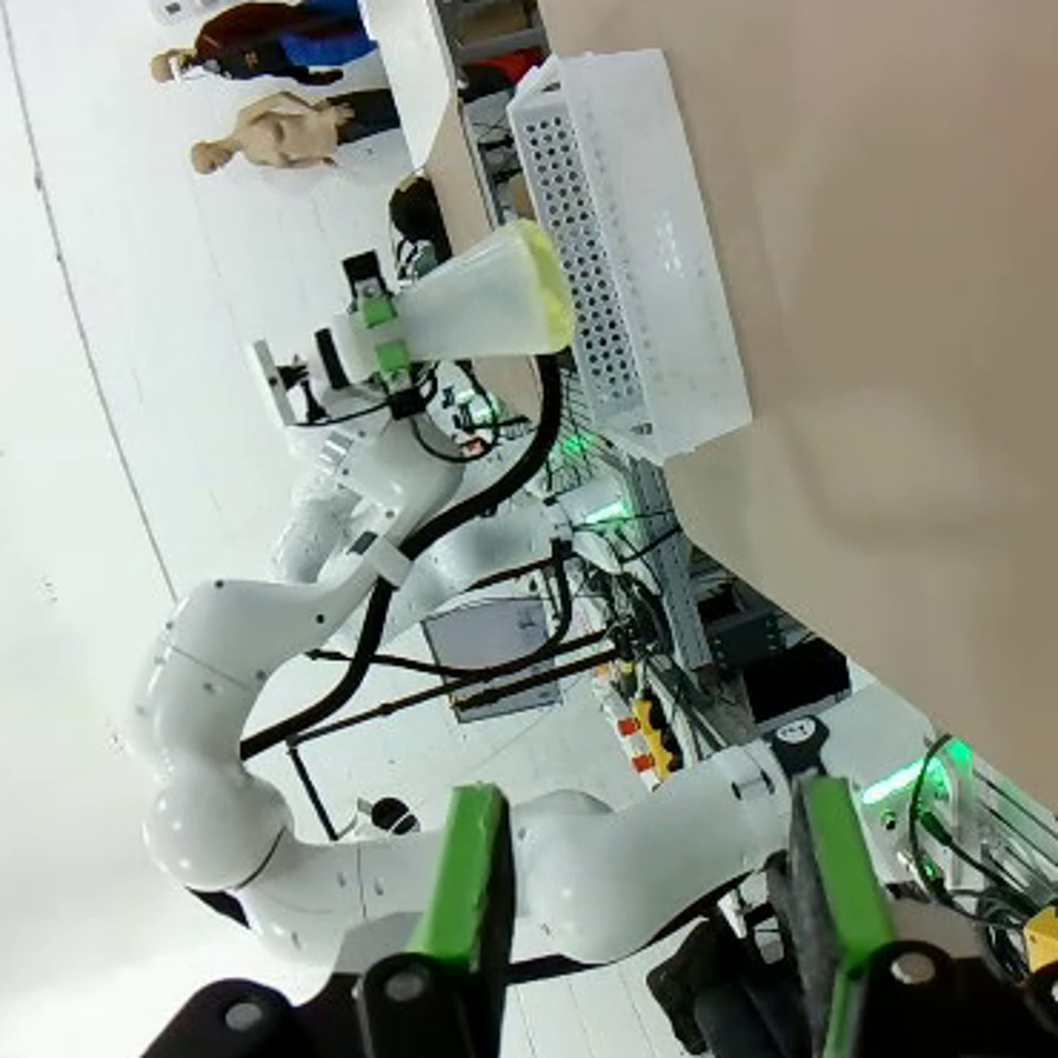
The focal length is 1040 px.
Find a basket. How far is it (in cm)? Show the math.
Location: (636, 241)
Edge pixels: (577, 57), (686, 449)
Span in pixels = √((686 - 577)² + (449 - 57)²) = 407 px
True span ≈ 27.4 cm
Depth = focal length · true span / span in pixels = 1040 · 27.4 / 407 = 70.0 cm
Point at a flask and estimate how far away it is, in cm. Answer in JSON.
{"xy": [470, 301], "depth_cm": 73.1}
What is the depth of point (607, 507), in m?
2.041
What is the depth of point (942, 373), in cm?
45.2
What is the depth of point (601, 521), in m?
2.003
